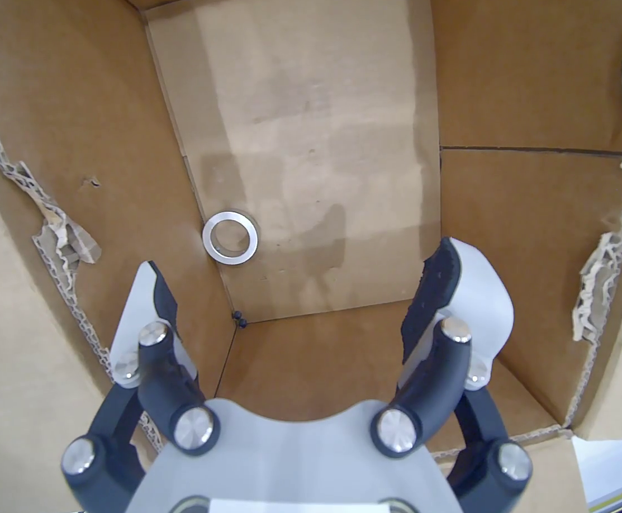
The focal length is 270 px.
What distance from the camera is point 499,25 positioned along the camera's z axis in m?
0.13

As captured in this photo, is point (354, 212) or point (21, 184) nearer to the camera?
point (21, 184)

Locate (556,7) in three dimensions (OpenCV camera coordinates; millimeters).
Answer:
(107, -107, 98)

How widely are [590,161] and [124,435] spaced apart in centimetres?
19.9

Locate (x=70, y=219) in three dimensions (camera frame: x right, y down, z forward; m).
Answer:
(-0.100, -0.015, 0.104)

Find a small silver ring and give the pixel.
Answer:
[229,237]

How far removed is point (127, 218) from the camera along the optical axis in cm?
14.6

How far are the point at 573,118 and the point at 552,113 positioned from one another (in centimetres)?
1.2

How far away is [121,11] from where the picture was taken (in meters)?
0.15

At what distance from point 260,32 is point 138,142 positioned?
0.403 feet

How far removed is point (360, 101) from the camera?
0.692 feet

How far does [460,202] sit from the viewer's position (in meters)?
0.21

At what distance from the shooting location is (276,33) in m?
0.19

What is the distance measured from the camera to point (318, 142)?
222 mm

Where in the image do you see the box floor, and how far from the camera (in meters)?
(316, 127), 0.218 meters

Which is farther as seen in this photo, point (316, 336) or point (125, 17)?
point (316, 336)

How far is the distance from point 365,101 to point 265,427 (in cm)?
23.0

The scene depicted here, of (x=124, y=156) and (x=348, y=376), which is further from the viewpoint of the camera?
(x=348, y=376)

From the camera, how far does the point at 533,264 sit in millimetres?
153
